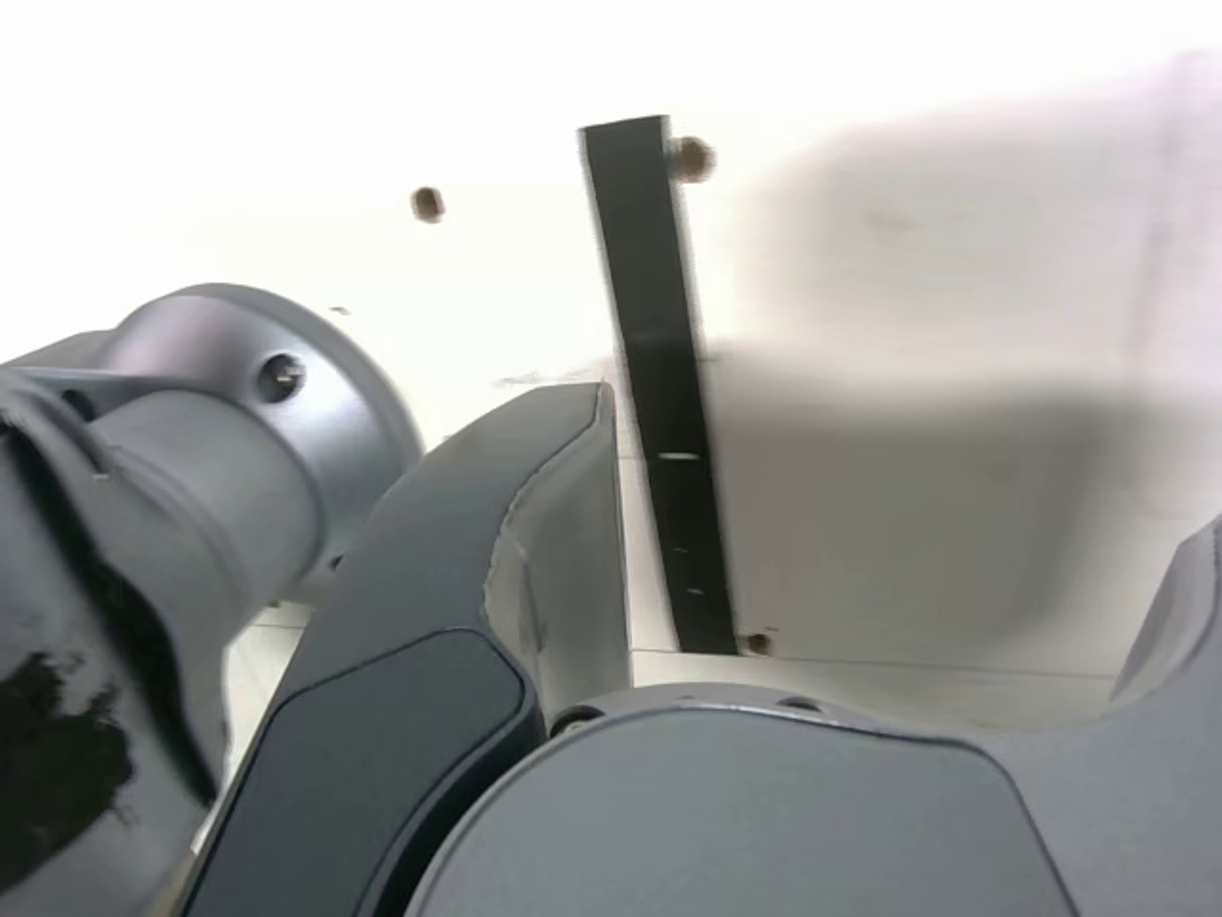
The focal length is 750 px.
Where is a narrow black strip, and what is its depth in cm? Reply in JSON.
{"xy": [625, 153], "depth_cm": 16.0}
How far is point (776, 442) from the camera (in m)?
0.18
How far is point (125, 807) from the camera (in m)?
0.15
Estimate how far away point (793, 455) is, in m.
0.19
